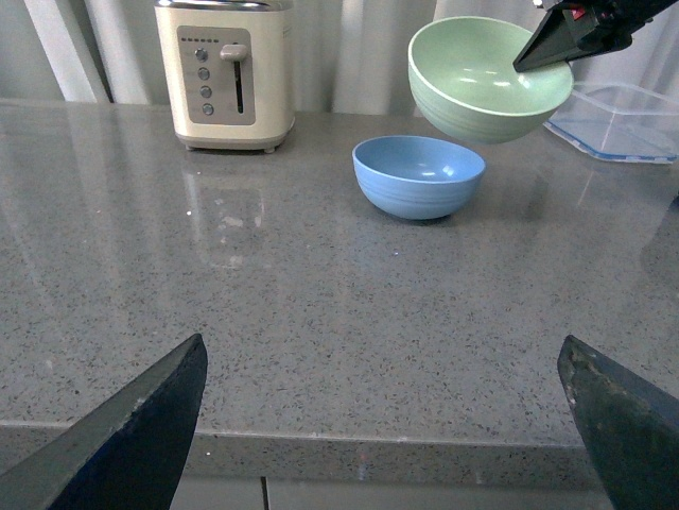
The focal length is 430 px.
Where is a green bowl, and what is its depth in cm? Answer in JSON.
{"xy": [468, 89], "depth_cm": 43.2}
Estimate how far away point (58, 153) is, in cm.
56.1
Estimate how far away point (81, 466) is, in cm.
6.1
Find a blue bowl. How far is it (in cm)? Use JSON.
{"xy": [439, 165], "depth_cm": 47.7}
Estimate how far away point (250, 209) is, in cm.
44.0
